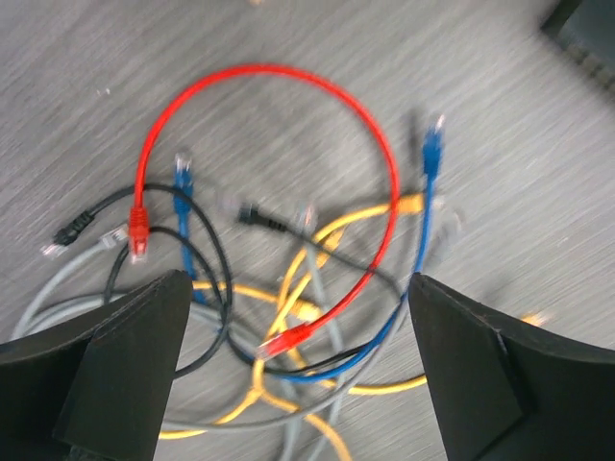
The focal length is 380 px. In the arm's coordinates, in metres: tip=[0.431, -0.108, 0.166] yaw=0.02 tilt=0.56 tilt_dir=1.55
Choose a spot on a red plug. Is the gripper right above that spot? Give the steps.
Red plug: at (293, 336)
Where the gripper would land: (296, 196)
Gap right in the image ≈ -0.003 m
Gap up in the image ≈ -0.095 m
Image right, in the arm's axes = (cos(yaw), sin(yaw)) = (cos(0.02), sin(0.02)) = (1.000, 0.020)
Image up, in the arm's axes = (-sin(yaw), cos(yaw)) = (-0.020, 1.000)
Move = gap right * image right + gap up * image up = -0.003 * (1.000, 0.020) + (-0.095) * (-0.020, 1.000) = (-0.001, -0.095) m
New position = tip + move = (0.431, -0.108) + (-0.001, -0.095) = (0.430, -0.203) m
Length of the move = sqrt((-0.001)^2 + (-0.095)^2) = 0.095 m
Lined up (within 0.02 m)? 0.095 >= 0.02, so no
